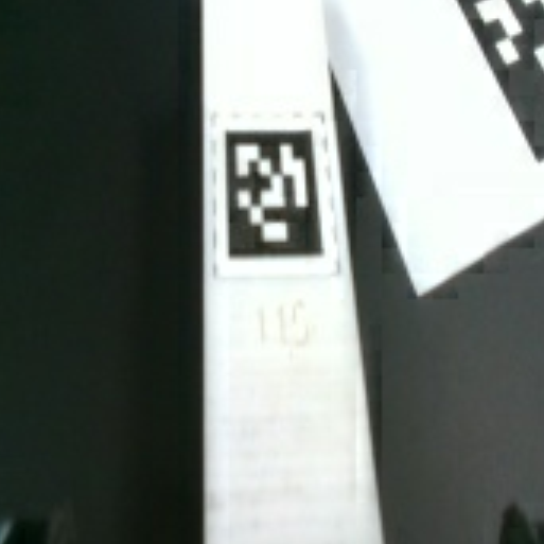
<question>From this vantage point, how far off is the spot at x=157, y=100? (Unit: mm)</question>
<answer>Approx. 158 mm</answer>
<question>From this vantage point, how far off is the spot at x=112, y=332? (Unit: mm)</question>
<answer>Approx. 130 mm</answer>
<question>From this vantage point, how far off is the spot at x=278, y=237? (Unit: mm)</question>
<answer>Approx. 104 mm</answer>
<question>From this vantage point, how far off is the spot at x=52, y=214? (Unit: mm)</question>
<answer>Approx. 140 mm</answer>
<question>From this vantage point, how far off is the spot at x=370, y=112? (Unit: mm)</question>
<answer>Approx. 163 mm</answer>
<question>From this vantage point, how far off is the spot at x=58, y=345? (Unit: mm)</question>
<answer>Approx. 127 mm</answer>
